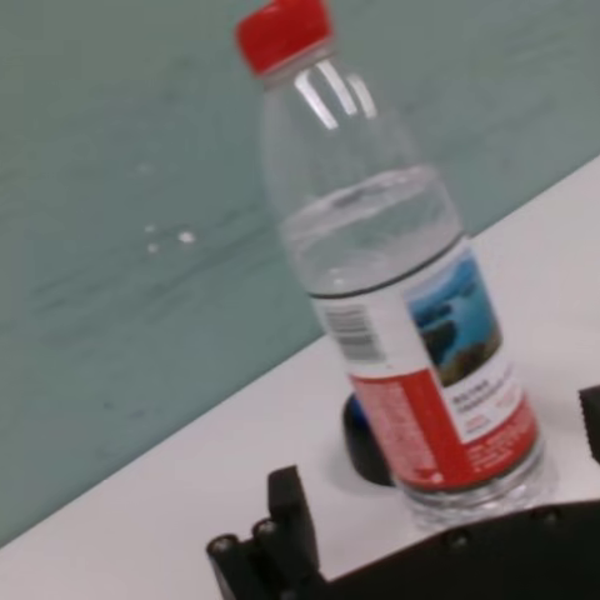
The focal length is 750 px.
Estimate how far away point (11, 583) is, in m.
0.47
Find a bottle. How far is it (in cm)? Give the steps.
Location: (384, 263)
Endpoints: (309, 294), (461, 226)
Apparent size = √((461 − 309)² + (294 − 226)²) = 167 px
Actual size ≈ 6.1 cm
Depth = focal length × actual size ÷ apparent size = 750 × 6.1 ÷ 167 = 27.4 cm
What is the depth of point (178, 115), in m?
0.54
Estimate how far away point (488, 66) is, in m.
0.66
